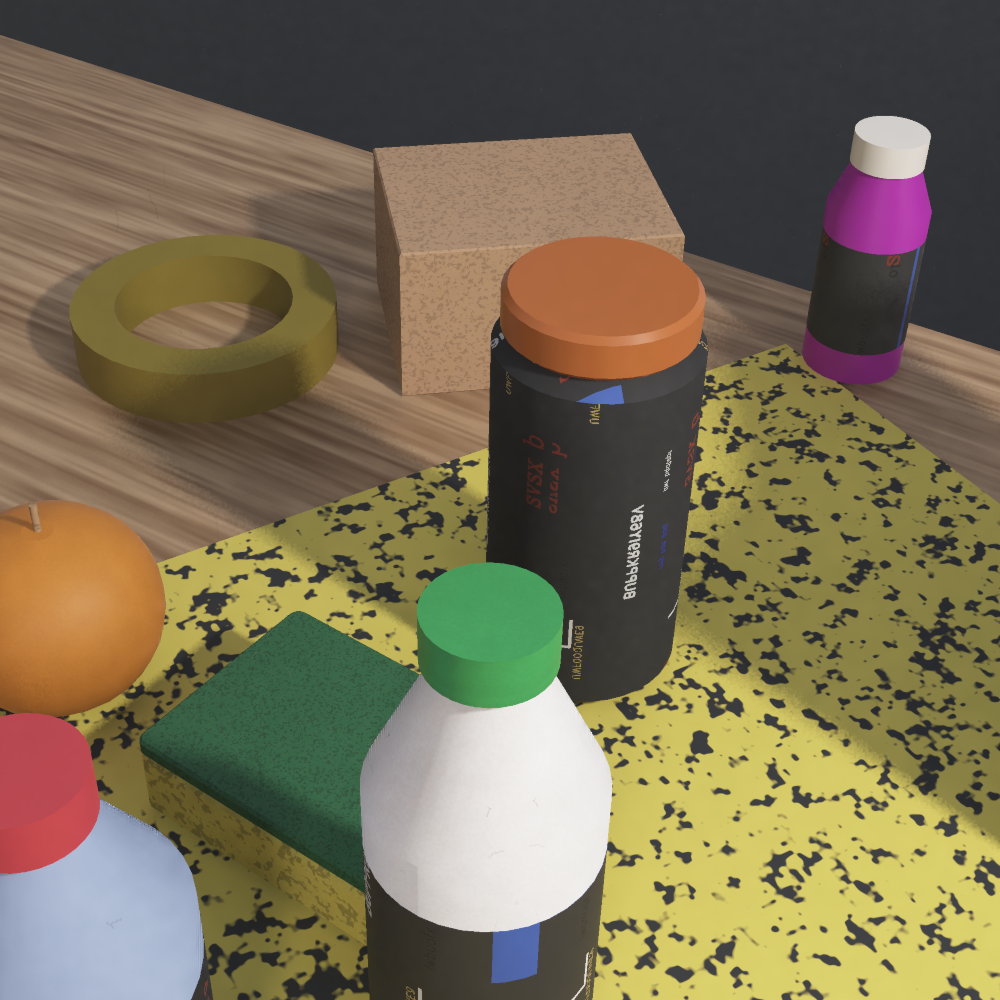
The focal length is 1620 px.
> Using depth, how far is the jar at (598, 446) from the bottle at (870, 254)?
~23.9 cm.
> What is the distance between the camera and the jar at (598, 446)?
~47.4 cm.
> Depth to the bottle at (870, 254), please.
~66.1 cm.
> So how far away from us is pixel (218, 374) in this picture?
~65.7 cm.
> How far is pixel (338, 687) from me, looking through this camera?
~50.7 cm.
> What is the true 3D distance from pixel (324, 889) to pixel (522, 757)?
~15.1 cm.
> Find the distance between pixel (73, 792) and the camera.
~31.1 cm.
> how far is it pixel (218, 374) to pixel (412, 636)
~15.5 cm.
